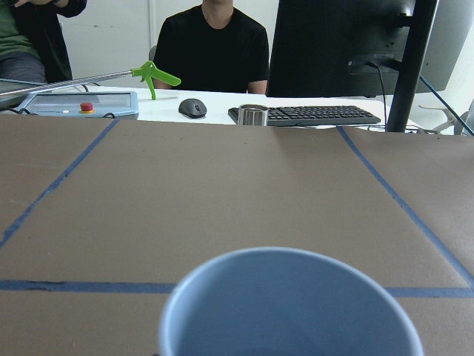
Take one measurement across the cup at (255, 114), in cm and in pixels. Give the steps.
True span: about 5.5 cm
Endpoints: (238, 114), (267, 115)
Span in pixels = sqrt((267 - 238)^2 + (115 - 114)^2) = 29 px
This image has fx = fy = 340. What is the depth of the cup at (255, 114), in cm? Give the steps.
Distance from the camera = focal length * true span / span in pixels = 340 * 5.5 / 29 = 64.5 cm
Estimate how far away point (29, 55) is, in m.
1.421
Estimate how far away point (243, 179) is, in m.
0.432
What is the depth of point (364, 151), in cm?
54.3
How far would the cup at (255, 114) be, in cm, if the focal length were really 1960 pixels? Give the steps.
Distance from the camera = focal length * true span / span in pixels = 1960 * 5.5 / 29 = 371.7 cm
